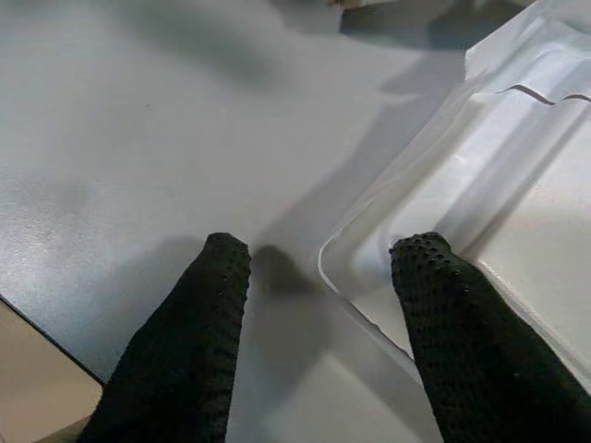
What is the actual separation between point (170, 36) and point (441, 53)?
0.320 feet

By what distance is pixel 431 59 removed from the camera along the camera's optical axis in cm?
13.7

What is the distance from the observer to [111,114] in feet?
0.394

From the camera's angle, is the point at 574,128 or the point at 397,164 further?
the point at 397,164

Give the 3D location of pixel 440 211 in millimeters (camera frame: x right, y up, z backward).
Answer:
(41, 2, -106)

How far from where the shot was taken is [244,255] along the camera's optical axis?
0.103 meters

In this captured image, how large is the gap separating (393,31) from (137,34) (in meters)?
0.091

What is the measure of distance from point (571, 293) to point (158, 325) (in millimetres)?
93

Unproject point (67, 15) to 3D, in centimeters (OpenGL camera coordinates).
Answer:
(-7.6, 6.8, -12.5)

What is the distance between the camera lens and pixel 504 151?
0.108 metres

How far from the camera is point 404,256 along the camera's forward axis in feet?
0.318

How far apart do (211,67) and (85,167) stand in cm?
5.2

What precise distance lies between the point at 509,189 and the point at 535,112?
0.096 ft

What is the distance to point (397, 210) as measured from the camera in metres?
0.110

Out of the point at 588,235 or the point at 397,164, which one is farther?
the point at 397,164

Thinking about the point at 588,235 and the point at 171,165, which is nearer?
the point at 588,235

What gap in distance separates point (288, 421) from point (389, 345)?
36 millimetres

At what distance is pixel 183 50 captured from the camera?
128 mm

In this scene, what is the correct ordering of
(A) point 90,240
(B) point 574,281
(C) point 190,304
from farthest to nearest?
(A) point 90,240
(B) point 574,281
(C) point 190,304

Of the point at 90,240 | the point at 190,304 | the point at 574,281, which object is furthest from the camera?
the point at 90,240

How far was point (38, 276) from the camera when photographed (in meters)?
0.109

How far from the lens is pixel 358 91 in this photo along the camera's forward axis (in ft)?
0.435

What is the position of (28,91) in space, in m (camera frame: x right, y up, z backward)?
(-0.085, 0.040, -0.118)
